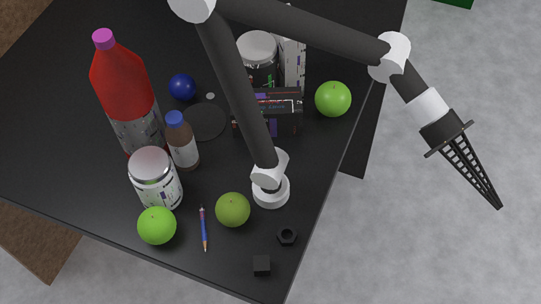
A straight line from the bottle seen at x=126, y=95 to the pencil seen at x=203, y=225 would be 26.7 centimeters long.
The distance from the camera to the bottle seen at x=126, y=95 comes out to 82.7 centimeters.
The estimated depth of the pencil seen at x=203, y=225 from the camera is 93.4 centimeters.
Measured point to point, the point at x=236, y=25 and the jar seen at x=155, y=177 are 50.0 centimeters apart.
